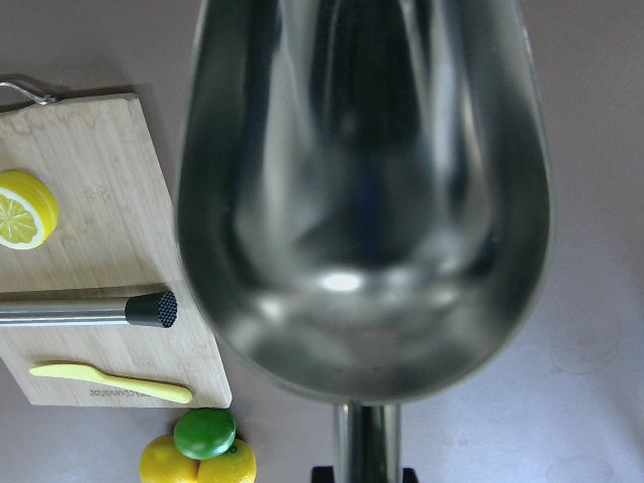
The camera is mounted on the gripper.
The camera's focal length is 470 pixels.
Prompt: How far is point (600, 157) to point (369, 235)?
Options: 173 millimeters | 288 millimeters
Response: 288 millimeters

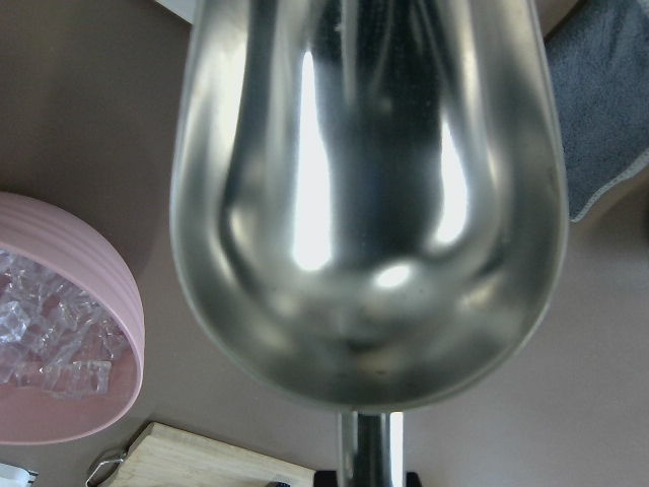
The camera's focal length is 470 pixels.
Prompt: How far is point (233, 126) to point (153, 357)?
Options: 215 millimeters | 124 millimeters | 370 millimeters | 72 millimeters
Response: 370 millimeters

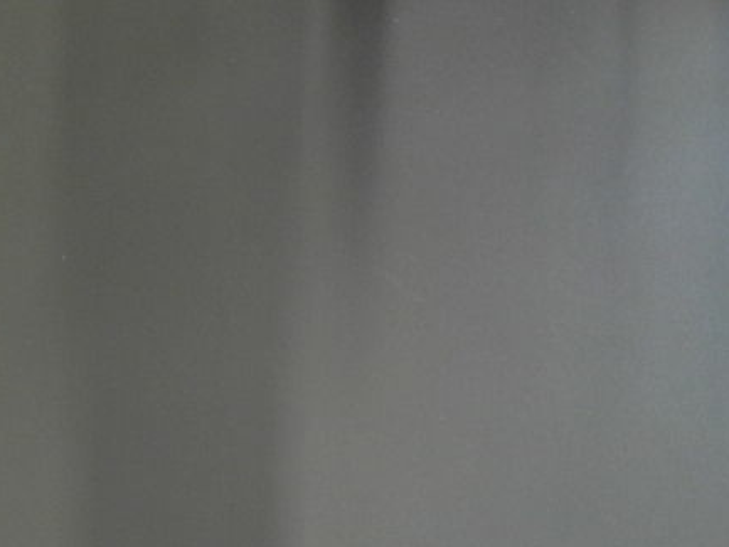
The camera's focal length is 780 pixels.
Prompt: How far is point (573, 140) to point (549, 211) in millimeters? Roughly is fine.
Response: 31 millimeters

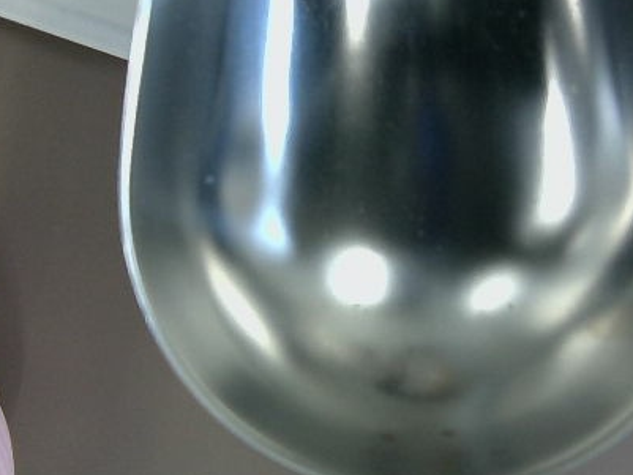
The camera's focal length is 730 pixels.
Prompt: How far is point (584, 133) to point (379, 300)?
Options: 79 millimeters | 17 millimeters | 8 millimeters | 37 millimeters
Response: 37 millimeters

